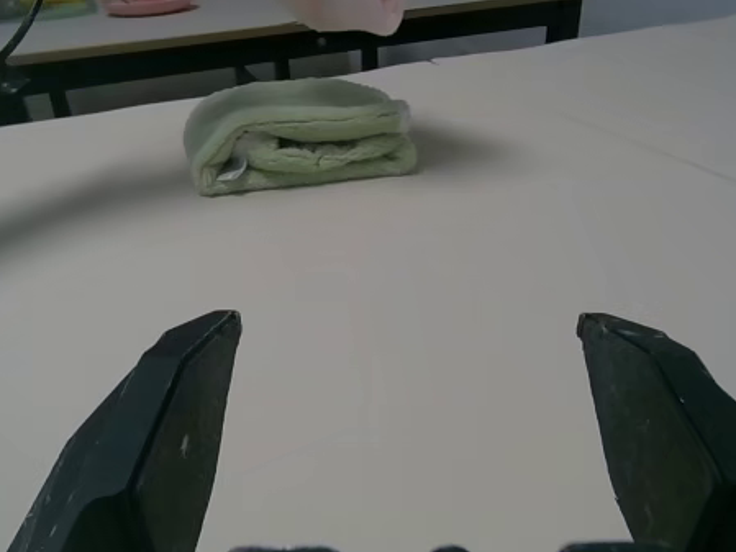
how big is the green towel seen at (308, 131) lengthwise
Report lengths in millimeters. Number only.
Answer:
170
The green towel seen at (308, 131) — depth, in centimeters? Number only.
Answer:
48.3
